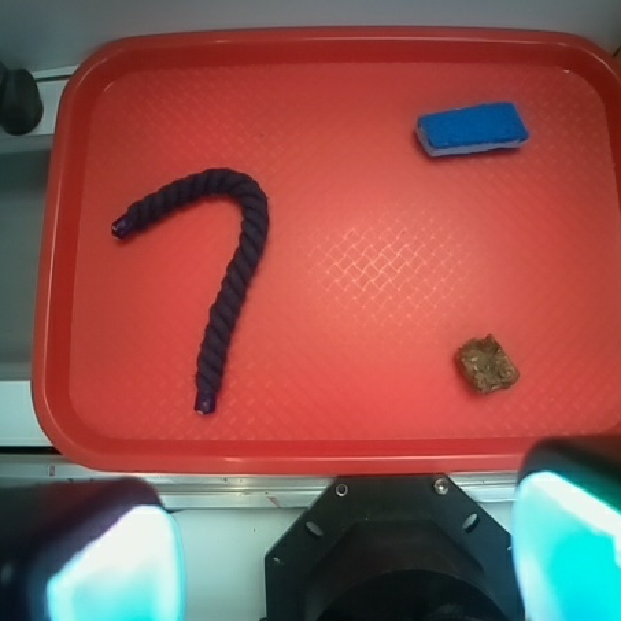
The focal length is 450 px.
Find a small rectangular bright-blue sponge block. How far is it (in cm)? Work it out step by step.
Pixel: (481, 128)
Opposite edges: (419, 135), (522, 123)
Apparent span = √((522 − 419)² + (135 − 123)²) = 104 px
True span ≈ 7.2 cm
Distance from the camera = focal length × true span ÷ apparent span = 450 × 7.2 ÷ 104 = 31.2 cm
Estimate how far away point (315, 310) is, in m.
0.293
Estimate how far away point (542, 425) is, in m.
0.288
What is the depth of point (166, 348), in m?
0.287
